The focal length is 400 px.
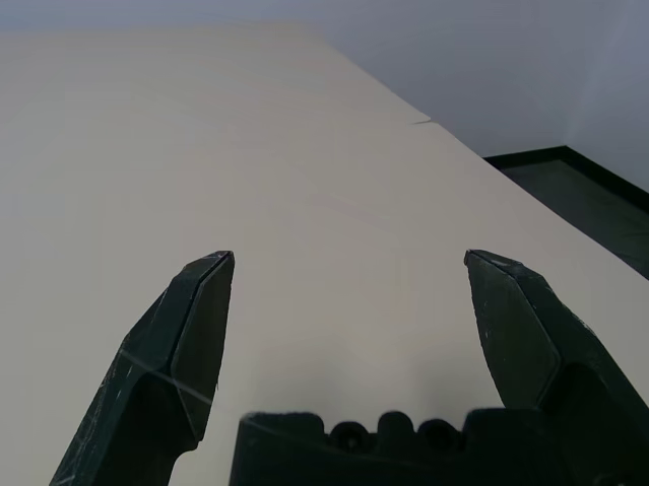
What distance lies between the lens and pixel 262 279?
25.3cm

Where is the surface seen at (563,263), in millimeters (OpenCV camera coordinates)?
(163, 14, 273)

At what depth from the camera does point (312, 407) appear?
188 millimetres

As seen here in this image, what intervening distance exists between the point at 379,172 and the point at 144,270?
0.701 feet

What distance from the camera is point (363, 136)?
16.63 inches

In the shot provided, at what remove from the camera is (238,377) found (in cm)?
19.9

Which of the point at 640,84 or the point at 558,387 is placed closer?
the point at 558,387

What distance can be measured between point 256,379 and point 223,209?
0.155 m

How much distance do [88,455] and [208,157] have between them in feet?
1.131

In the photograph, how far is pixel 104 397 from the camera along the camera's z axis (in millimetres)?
68

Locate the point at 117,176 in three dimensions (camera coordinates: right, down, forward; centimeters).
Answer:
(-18.3, -5.9, 34.8)

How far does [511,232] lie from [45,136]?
457mm

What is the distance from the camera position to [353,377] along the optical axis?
0.201 meters

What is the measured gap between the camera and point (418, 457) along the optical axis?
57 mm

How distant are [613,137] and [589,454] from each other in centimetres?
193.8

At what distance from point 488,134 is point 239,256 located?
1.462m

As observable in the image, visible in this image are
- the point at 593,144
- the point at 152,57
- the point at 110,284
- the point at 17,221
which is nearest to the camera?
the point at 110,284

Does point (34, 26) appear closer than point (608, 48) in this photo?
Yes

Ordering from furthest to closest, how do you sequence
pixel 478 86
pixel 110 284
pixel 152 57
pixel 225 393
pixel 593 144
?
pixel 593 144, pixel 478 86, pixel 152 57, pixel 110 284, pixel 225 393

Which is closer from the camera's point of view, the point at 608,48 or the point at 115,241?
the point at 115,241

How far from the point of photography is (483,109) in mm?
1417

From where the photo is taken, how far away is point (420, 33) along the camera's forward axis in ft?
3.751

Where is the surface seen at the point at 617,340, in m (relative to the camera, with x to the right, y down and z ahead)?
(0.163, 0.055, 0.223)
